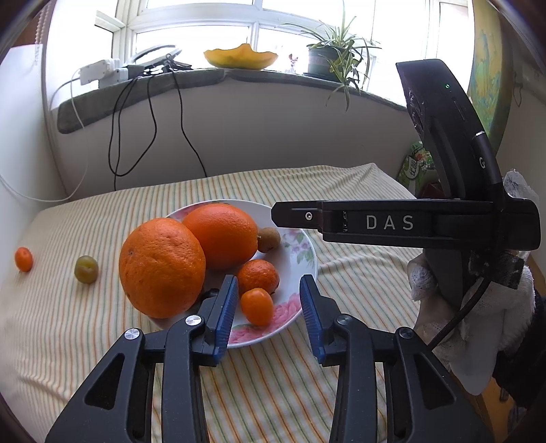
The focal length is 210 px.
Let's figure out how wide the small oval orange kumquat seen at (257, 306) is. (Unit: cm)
2.4 cm.
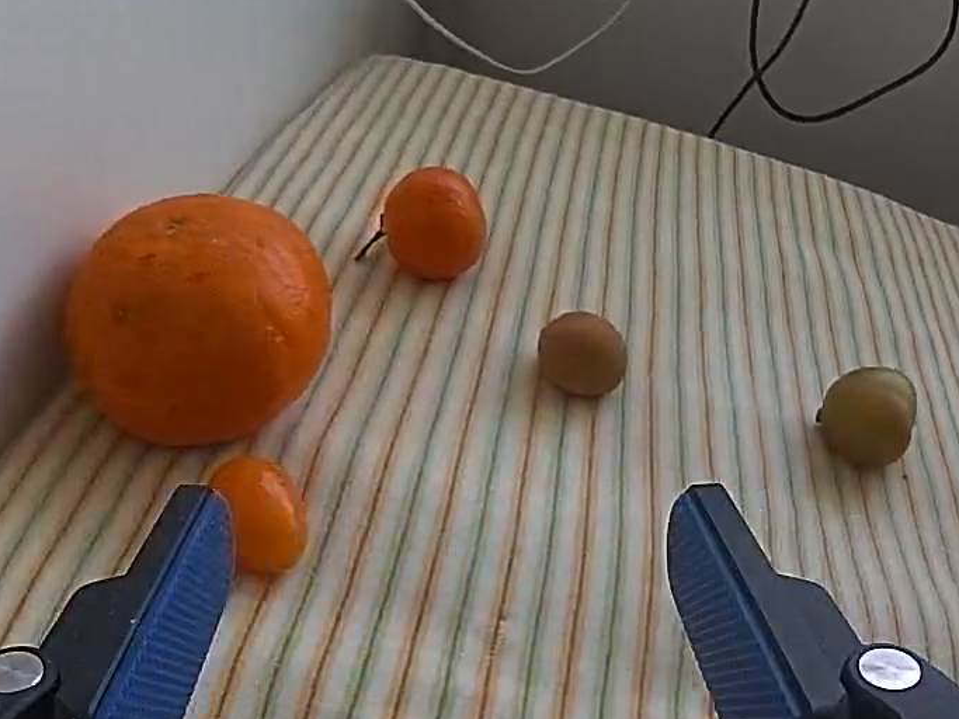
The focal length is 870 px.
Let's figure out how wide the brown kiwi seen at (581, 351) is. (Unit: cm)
2.7 cm.
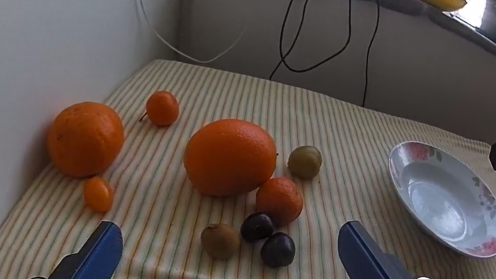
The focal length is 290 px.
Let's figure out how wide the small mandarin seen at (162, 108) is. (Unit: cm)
3.6 cm.
